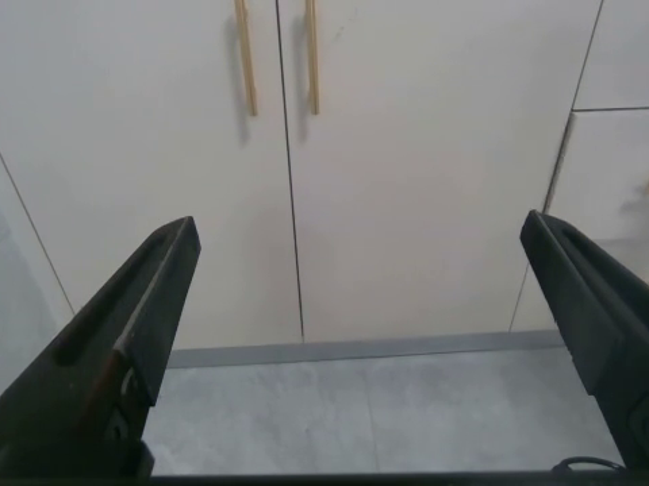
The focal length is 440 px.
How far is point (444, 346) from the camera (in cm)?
100.0
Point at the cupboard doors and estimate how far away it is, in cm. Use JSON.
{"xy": [277, 162], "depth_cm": 64.0}
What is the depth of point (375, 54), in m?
0.56
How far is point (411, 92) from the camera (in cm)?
59.7
